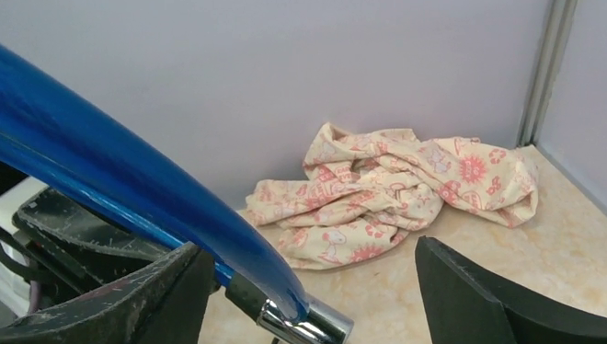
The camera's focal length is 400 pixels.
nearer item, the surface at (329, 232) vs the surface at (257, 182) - The surface at (329, 232).
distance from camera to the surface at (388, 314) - 53.4 centimeters.
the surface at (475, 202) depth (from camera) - 62.3 centimeters.
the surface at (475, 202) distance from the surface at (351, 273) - 23.0 centimeters.
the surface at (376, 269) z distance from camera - 59.3 centimeters.
